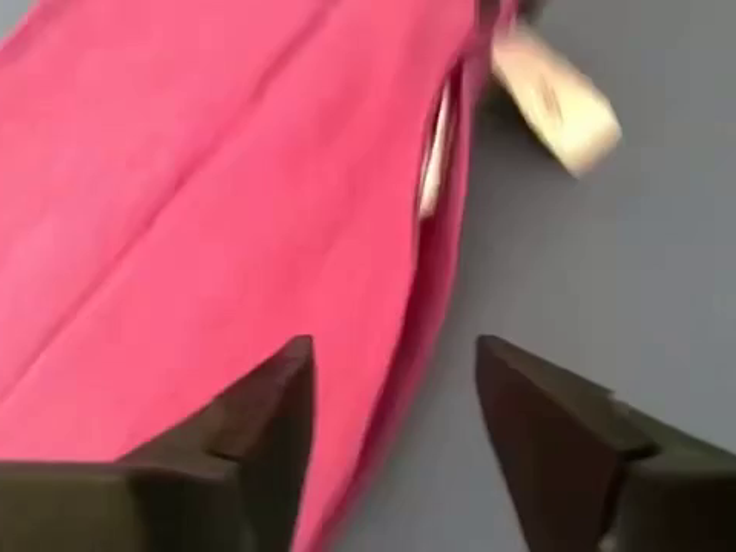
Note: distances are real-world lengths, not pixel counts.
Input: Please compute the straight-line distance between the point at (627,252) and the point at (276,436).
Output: As the crow flies, the point at (627,252) to the point at (276,436) is 12.1 cm.
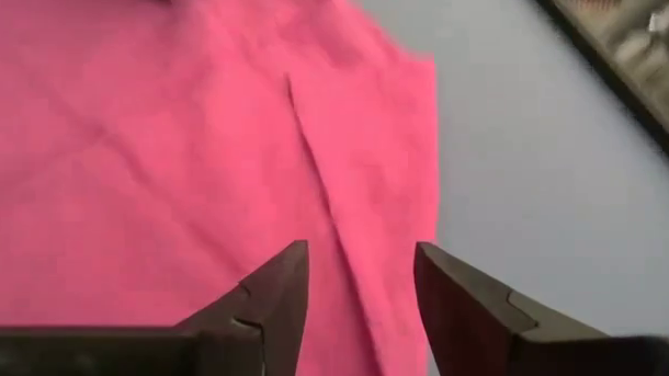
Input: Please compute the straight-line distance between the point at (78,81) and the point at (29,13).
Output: As the crow flies, the point at (78,81) to the point at (29,13) is 5.6 cm.
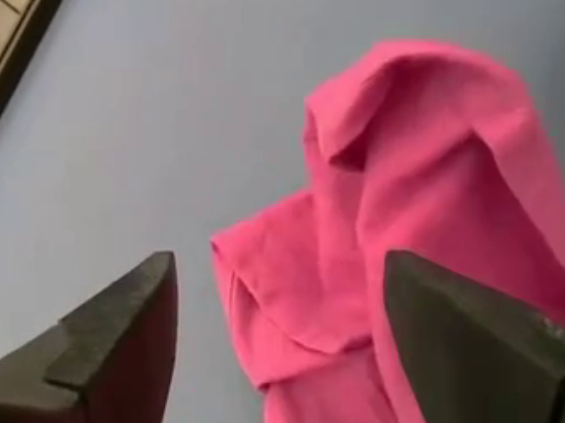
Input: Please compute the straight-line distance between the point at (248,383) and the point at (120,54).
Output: As the crow flies, the point at (248,383) to the point at (120,54) is 27.2 cm.
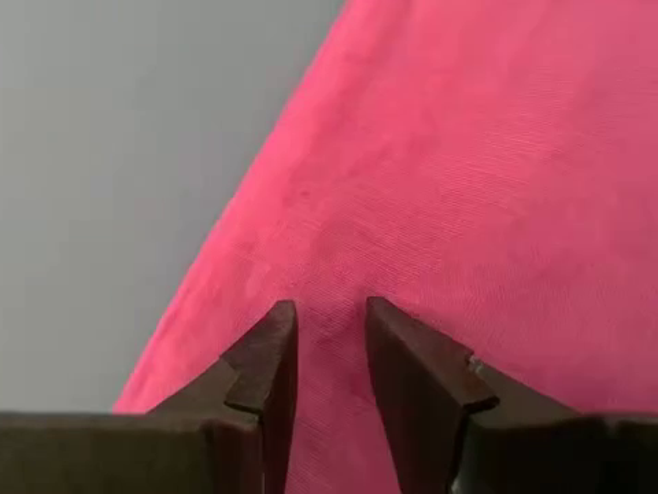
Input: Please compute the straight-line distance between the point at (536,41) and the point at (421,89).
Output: As the crow flies, the point at (536,41) to the point at (421,89) is 3.1 cm.
